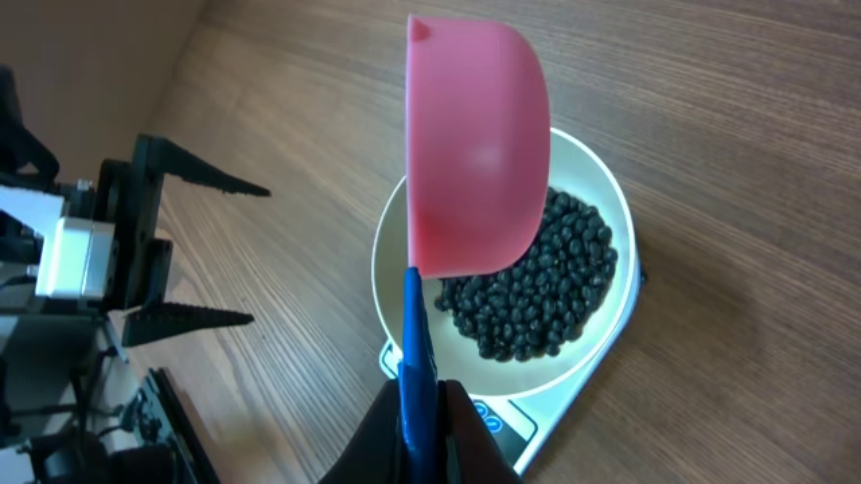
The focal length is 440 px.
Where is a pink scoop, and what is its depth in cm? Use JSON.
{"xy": [476, 89], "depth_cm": 11.4}
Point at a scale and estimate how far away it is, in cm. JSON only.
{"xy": [521, 418], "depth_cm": 30.7}
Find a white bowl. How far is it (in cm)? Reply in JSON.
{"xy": [513, 378], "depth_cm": 26.9}
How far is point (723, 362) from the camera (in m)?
0.270
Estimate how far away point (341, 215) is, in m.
0.478
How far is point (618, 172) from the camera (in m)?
0.327
